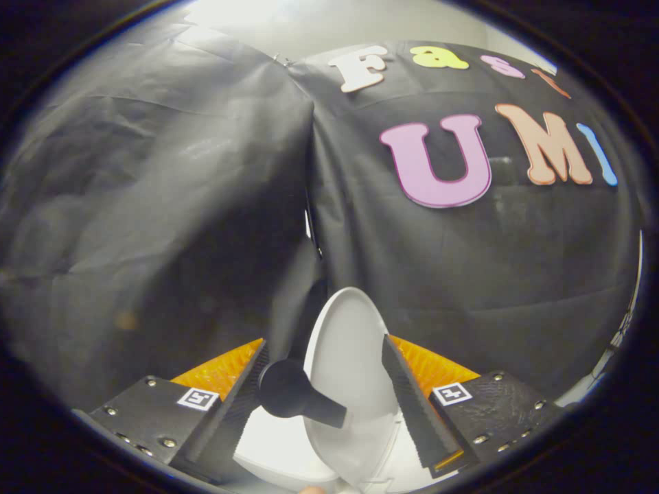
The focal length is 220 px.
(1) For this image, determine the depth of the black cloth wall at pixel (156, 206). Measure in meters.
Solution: 0.245 m.
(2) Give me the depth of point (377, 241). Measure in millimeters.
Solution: 657 mm.
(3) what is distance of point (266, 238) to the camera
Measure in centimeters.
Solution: 41.9 cm.
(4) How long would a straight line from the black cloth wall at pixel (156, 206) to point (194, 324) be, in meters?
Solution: 0.207 m.
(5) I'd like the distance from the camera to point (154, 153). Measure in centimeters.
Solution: 26.0 cm.
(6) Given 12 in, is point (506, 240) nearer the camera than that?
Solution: No.
